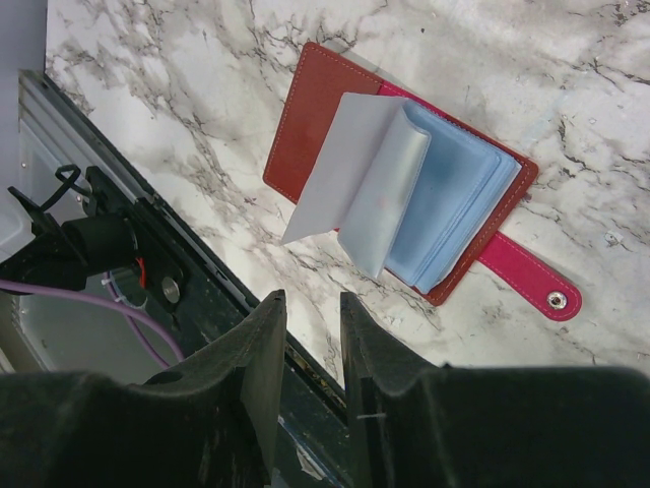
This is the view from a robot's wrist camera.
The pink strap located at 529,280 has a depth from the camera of 216mm.
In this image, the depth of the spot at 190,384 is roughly 66mm.
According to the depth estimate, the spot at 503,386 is 32mm from the camera.
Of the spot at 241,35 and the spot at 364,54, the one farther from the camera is the spot at 241,35.
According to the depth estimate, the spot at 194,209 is 385mm from the camera.
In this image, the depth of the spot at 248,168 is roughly 328mm.
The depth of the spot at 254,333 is 100mm.
